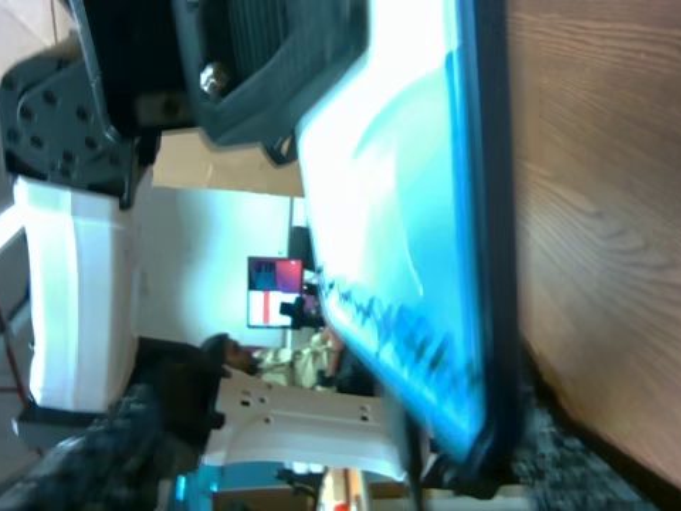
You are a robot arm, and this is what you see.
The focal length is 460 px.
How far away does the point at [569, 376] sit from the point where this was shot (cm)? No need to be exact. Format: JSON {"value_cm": 47}
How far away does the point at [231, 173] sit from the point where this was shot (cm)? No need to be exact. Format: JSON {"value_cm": 94}
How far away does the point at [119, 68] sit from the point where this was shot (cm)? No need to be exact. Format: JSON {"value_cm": 13}
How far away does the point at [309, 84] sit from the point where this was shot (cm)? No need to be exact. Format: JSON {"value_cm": 9}
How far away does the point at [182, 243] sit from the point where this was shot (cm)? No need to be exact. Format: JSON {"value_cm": 427}
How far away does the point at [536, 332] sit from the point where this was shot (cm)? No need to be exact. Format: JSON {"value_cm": 54}
